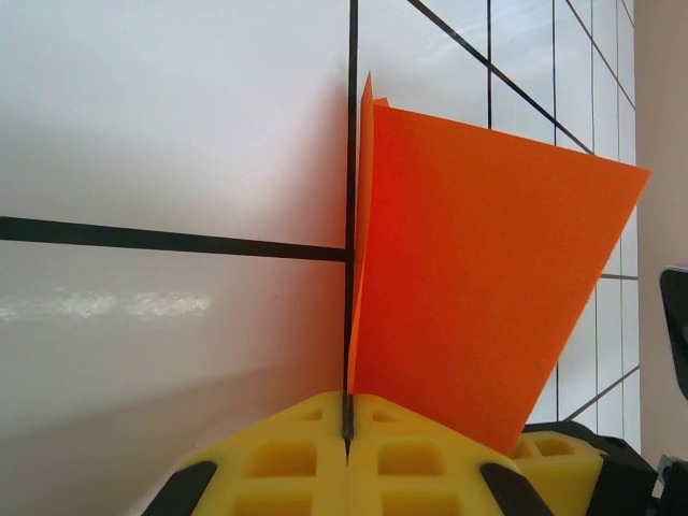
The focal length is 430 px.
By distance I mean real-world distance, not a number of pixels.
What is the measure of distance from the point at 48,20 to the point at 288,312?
79 mm

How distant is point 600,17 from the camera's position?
15.14 inches

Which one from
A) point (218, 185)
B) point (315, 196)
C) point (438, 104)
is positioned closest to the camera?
point (218, 185)

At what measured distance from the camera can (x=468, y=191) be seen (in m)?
0.11

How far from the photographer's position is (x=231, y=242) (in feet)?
0.34

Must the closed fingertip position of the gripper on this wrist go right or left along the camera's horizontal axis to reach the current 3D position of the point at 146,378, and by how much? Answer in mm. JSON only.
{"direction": "left", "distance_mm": 42}

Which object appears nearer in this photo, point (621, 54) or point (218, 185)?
point (218, 185)

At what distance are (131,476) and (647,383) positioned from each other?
0.62m

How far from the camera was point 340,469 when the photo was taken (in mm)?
63

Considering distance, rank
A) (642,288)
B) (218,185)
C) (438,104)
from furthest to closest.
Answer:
(642,288), (438,104), (218,185)

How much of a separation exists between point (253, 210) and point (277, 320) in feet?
0.10

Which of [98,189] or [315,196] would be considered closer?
[98,189]

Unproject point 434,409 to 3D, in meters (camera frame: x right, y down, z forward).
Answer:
(0.026, 0.042, 0.120)

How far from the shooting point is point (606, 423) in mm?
369

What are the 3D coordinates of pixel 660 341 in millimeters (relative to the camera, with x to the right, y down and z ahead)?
(393, 100, 519)

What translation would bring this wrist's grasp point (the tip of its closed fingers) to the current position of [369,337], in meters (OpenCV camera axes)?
(0.006, -0.013, 0.026)

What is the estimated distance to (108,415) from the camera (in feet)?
0.27

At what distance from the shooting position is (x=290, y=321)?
0.12 metres

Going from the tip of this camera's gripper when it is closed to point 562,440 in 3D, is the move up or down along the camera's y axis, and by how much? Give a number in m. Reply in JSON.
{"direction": "down", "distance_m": 0.025}

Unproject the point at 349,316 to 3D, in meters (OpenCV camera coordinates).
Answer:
(0.002, 0.017, 0.133)

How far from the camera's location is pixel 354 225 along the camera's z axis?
5.30 inches

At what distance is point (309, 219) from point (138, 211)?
4.7 centimetres

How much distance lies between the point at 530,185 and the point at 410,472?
0.08m

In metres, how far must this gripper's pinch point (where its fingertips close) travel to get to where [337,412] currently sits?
0.01

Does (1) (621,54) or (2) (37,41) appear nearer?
(2) (37,41)

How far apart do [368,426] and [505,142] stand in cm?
7.8

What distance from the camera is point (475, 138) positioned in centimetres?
11.0
